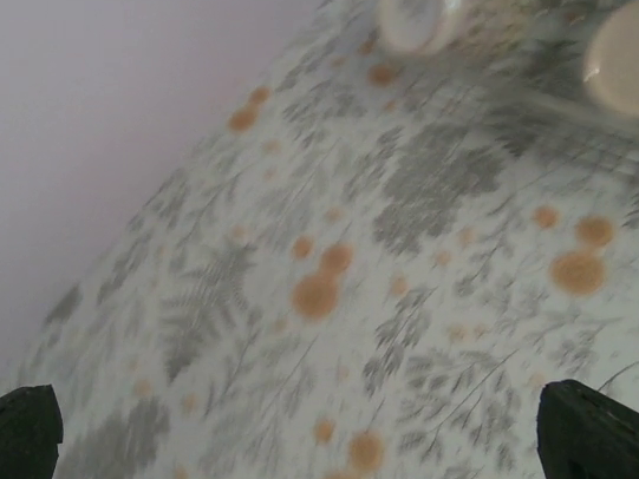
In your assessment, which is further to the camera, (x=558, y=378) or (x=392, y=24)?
(x=392, y=24)

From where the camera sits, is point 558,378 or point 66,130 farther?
point 66,130

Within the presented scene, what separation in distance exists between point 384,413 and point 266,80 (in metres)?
0.43

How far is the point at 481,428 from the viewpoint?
0.39 meters

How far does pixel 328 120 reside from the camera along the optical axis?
1.917 ft

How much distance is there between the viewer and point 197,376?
0.48m

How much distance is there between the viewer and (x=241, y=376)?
46.5cm

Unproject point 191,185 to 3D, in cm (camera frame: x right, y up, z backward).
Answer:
(-15.3, 6.4, -60.3)

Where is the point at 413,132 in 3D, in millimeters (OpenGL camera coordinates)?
(98, 112, -538)

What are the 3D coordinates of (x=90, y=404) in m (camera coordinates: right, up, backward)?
(-0.230, -0.165, -0.501)

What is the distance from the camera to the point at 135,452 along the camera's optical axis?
462 millimetres

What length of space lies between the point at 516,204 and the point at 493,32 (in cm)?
15.0

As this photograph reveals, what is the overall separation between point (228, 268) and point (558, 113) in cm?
35.5

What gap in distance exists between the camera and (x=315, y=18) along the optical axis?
0.68 metres

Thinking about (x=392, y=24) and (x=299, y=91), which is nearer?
(x=392, y=24)

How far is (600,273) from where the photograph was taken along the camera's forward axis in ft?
1.36

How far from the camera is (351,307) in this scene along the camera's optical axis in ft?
1.53

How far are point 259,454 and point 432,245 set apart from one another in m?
0.23

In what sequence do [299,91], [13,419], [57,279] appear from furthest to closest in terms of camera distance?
[299,91]
[57,279]
[13,419]

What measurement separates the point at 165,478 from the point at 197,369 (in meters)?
0.10

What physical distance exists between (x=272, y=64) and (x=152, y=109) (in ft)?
0.59

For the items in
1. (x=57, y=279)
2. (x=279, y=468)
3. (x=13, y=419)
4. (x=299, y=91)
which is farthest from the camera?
(x=299, y=91)

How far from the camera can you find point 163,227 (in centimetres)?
58.5
